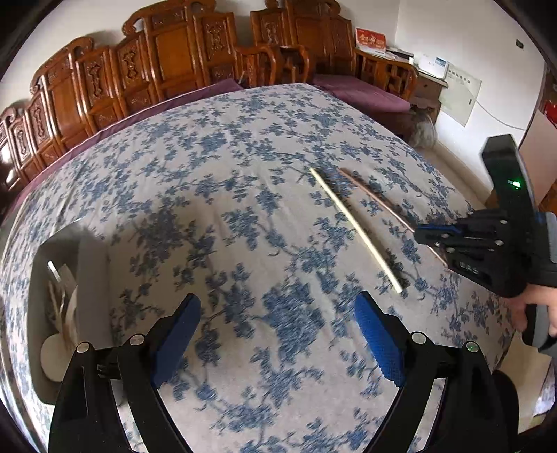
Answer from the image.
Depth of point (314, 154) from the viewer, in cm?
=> 30.6
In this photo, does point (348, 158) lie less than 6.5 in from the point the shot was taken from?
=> Nope
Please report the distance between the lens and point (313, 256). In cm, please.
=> 20.9
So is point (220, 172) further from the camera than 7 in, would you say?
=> Yep
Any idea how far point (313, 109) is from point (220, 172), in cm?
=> 28.6
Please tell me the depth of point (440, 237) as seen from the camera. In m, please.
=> 0.170
